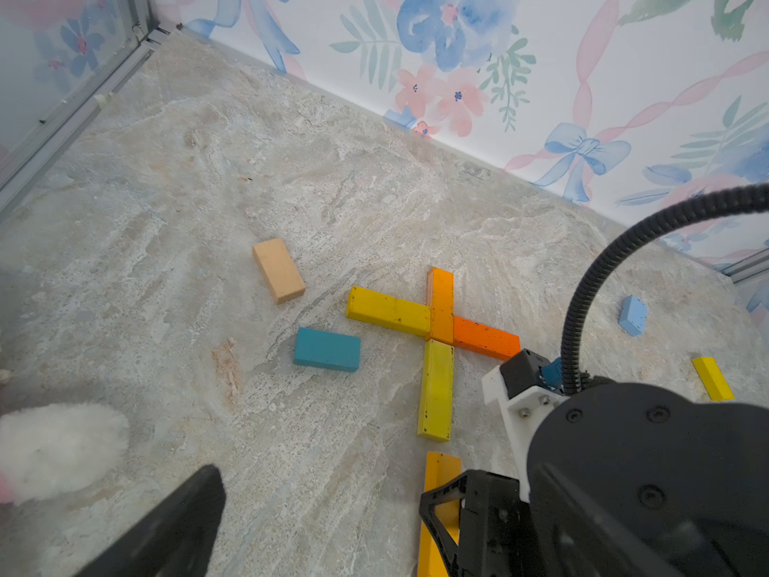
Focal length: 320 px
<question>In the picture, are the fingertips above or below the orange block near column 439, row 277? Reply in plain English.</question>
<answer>The fingertips appear below the orange block near column 439, row 277 in the picture.</answer>
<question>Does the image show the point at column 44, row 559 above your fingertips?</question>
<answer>No.</answer>
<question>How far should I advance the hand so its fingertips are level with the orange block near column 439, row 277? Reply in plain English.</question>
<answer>Looking down the gripper's axis, the fingertips are behind the orange block near column 439, row 277 by 11.1 in.</answer>
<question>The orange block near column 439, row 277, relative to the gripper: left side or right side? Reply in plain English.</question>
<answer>With respect to the fingers, the orange block near column 439, row 277 is located on the right.</answer>
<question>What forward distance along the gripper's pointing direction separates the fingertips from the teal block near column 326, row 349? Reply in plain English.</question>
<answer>Looking down the gripper's axis, the fingertips are behind the teal block near column 326, row 349 by 6.9 in.</answer>
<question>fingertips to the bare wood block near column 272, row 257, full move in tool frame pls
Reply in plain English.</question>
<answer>The TCP reaches the bare wood block near column 272, row 257 after a tool-frame translation of 4.1 in to the left, 1.0 in down and 9.1 in forward.</answer>
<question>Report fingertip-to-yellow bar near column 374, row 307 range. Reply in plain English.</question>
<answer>The straight-line distance between the gripper tips and the yellow bar near column 374, row 307 is 9.3 in.</answer>
